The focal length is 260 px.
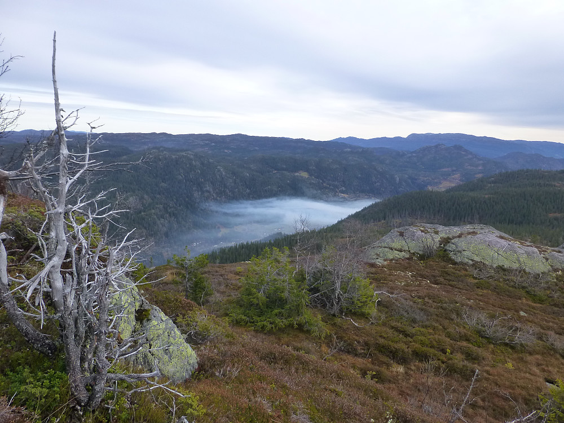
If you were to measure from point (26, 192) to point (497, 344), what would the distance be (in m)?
39.6

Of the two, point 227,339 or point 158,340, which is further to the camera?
point 227,339

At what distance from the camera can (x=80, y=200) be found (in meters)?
6.37

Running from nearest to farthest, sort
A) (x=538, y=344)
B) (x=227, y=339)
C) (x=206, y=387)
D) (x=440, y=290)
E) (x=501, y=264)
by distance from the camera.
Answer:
(x=206, y=387), (x=227, y=339), (x=538, y=344), (x=440, y=290), (x=501, y=264)

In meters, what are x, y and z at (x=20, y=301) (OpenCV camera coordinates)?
(-6.87, 2.36, 6.71)

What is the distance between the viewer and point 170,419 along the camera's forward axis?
5.13 meters

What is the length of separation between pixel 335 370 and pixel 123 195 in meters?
10.8

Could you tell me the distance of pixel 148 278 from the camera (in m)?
21.5

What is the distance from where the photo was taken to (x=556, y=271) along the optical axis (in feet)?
107

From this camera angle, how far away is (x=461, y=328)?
65.0 ft

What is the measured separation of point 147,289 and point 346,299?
1454 cm

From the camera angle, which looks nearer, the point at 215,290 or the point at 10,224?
the point at 10,224

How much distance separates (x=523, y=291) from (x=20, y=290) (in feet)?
138

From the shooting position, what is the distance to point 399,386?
41.2ft

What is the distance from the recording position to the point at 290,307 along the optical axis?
16469mm

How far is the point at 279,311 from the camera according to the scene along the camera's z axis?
1647 centimetres

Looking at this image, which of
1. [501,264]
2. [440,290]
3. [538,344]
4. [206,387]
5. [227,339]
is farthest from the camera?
[501,264]

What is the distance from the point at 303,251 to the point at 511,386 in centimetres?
1447

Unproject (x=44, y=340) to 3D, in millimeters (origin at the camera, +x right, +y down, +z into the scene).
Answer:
(-4486, 2442, 4824)

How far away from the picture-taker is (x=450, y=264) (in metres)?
36.4

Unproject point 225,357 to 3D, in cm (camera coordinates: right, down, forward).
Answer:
(-204, 531, 931)

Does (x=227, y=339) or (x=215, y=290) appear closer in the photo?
(x=227, y=339)

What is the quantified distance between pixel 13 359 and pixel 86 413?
76.0 inches
